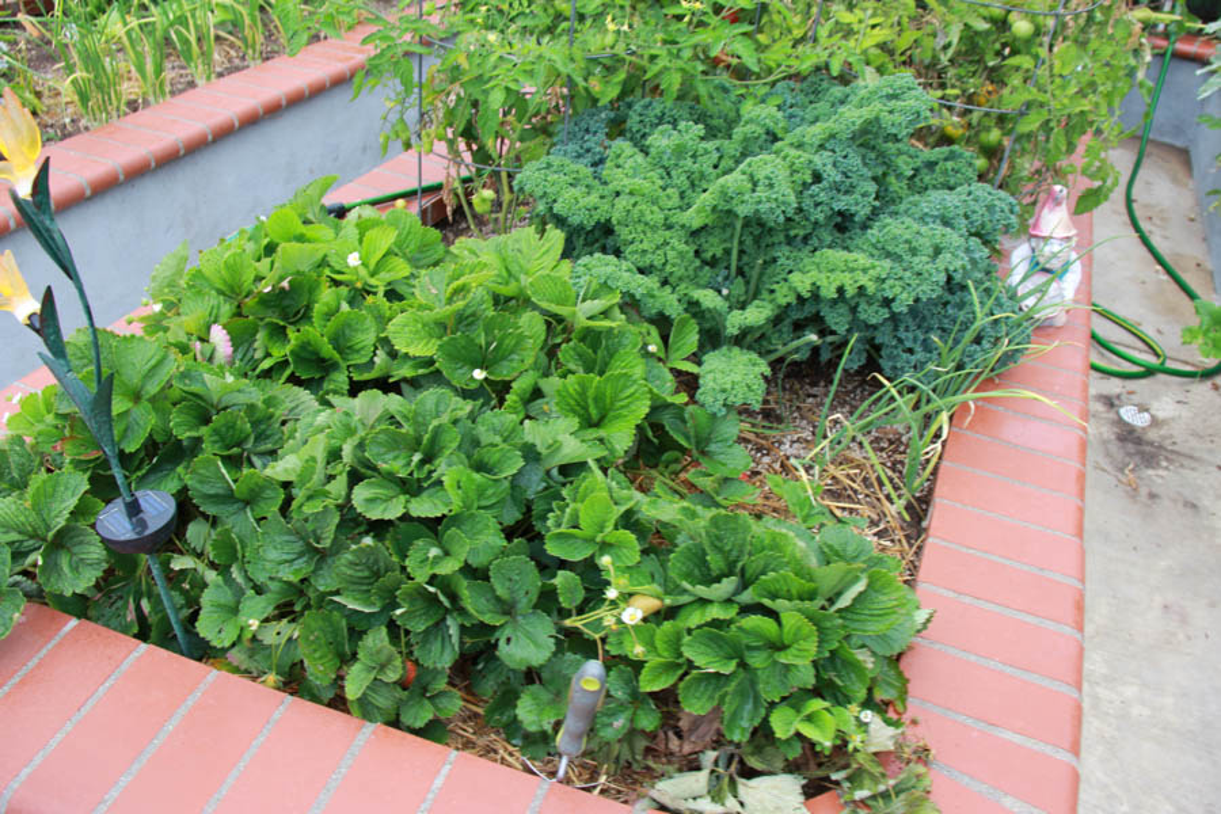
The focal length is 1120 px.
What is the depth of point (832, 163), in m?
1.800
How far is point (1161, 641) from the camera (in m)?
2.241
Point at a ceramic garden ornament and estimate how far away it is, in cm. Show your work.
Pixel: (1048, 261)
Opposite edges: (1043, 323), (1054, 185)
Size in the image = sqrt((1054 - 1043)^2 + (323 - 185)^2) = 138 px
Actual size ≈ 26.0 cm
Depth = focal length * actual size / size in the image = 1120 * 26.0 / 138 = 211.0 cm
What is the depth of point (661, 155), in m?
1.868
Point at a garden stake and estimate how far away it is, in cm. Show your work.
Pixel: (95, 407)
Opposite edges: (42, 163), (189, 655)
Size in the image = sqrt((189 - 42)^2 + (655 - 163)^2) = 513 px
Actual size ≈ 56.1 cm
Depth = focal length * actual size / size in the image = 1120 * 56.1 / 513 = 122.5 cm
